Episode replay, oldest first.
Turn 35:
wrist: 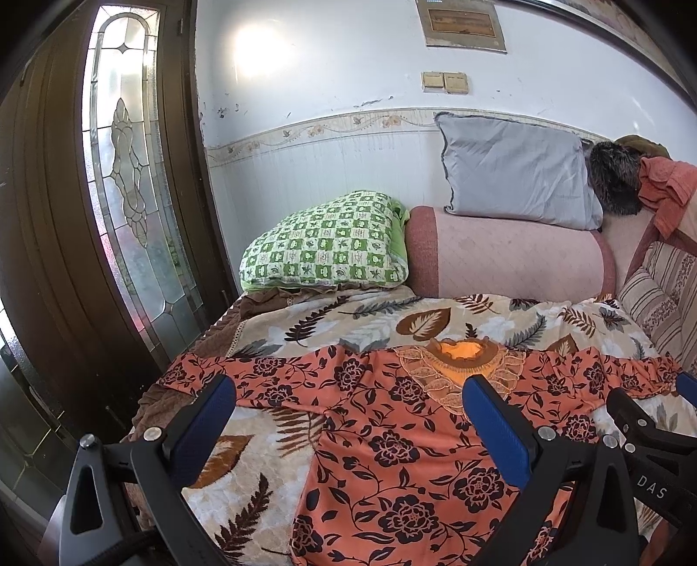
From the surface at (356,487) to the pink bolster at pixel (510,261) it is 0.71m.
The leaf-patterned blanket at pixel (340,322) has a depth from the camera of 0.66m.
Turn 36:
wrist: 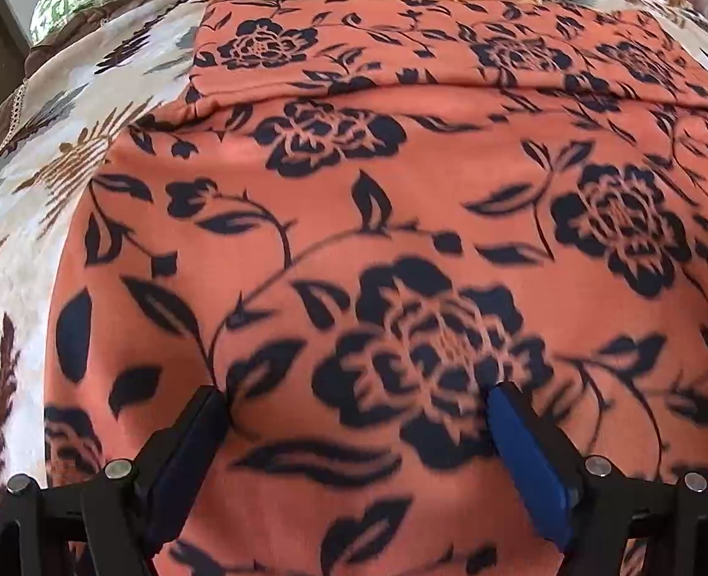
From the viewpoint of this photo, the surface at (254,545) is 0.09m away.
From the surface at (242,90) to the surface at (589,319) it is 0.20m.
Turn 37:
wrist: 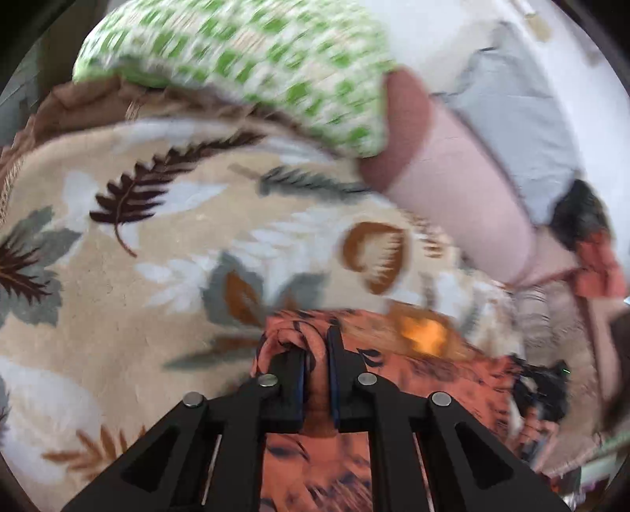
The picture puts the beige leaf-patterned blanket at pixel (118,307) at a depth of 0.13m.
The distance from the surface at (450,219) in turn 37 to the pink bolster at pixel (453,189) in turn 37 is 0.07m.
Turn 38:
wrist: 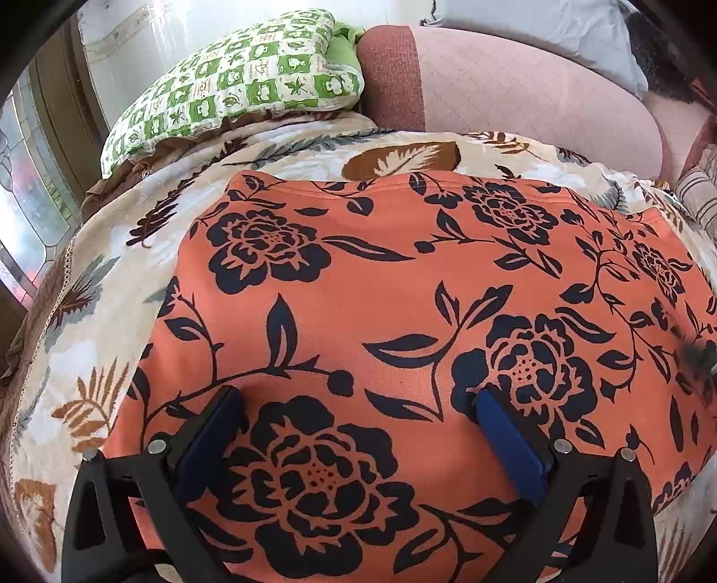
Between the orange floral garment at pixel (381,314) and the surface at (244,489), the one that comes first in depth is the surface at (244,489).
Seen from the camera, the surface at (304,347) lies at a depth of 0.11m.
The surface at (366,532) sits 0.07m from the camera.
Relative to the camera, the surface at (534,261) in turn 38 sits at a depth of 0.14m.
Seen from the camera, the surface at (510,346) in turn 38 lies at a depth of 0.11m.
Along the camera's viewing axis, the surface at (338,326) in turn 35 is 0.65m out.
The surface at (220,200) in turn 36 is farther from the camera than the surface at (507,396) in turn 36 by 0.05m.
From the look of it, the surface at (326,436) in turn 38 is 0.10m from the camera.
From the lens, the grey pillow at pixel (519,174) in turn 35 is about 0.68m away.
